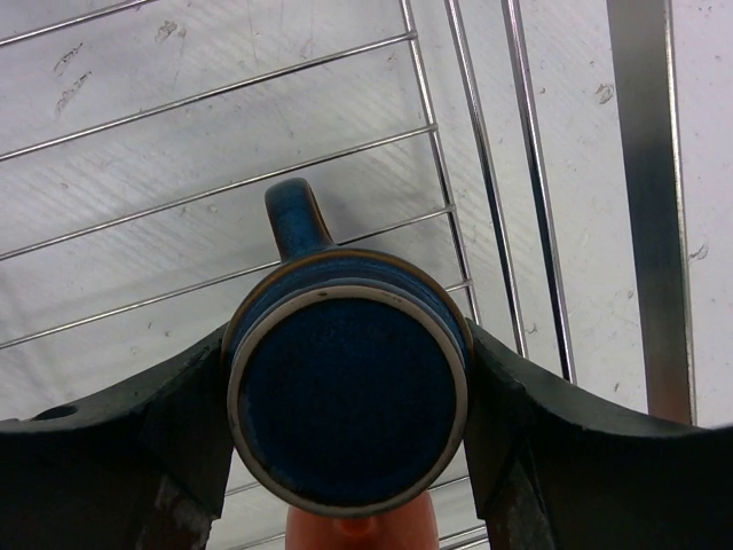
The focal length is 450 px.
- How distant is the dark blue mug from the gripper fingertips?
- Approximately 5.4 cm.
